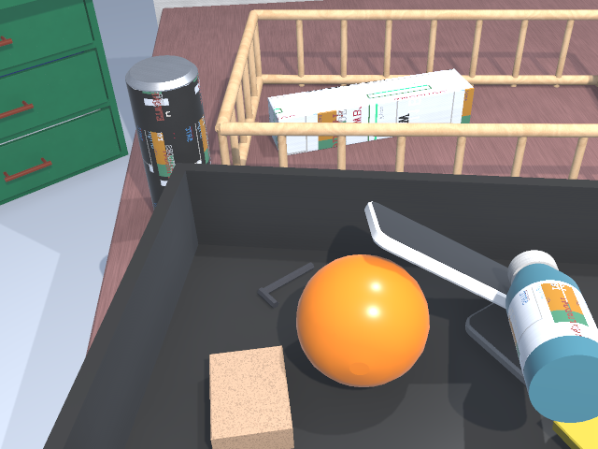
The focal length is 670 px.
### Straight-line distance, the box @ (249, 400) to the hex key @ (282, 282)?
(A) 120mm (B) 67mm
A

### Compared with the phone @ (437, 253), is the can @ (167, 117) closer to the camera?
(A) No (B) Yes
A

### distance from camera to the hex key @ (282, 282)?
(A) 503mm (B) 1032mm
A

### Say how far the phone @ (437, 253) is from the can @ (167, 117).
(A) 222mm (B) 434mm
A

